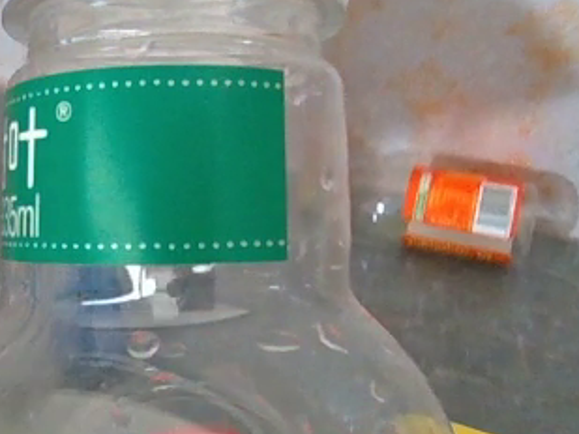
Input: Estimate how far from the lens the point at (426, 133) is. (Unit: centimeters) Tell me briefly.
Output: Approximately 57.3 centimeters.
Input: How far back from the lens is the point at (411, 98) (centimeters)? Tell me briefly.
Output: Roughly 55.6 centimeters.
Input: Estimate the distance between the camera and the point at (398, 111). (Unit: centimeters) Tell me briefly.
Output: Roughly 56.8 centimeters from the viewpoint.
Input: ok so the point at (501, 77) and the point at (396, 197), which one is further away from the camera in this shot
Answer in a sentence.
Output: My answer is the point at (396, 197).
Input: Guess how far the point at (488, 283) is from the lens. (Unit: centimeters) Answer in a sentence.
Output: It's roughly 55.2 centimeters from the lens.
